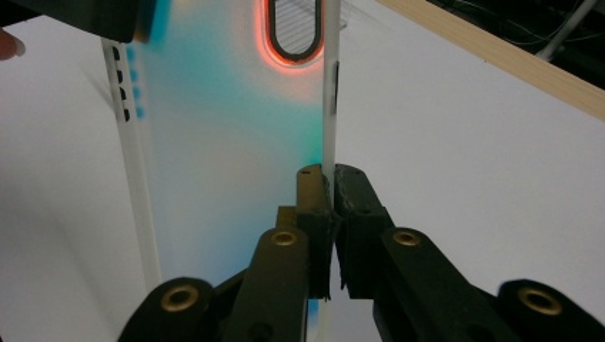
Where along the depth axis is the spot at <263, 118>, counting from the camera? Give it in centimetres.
11.7 cm
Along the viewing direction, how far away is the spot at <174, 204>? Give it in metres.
0.160 m
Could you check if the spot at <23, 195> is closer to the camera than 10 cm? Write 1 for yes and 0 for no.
0
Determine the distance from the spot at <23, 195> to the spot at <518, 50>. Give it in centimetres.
56.8 cm
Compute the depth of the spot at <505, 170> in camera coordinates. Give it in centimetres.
28.2 cm
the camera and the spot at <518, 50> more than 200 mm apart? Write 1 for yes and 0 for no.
1
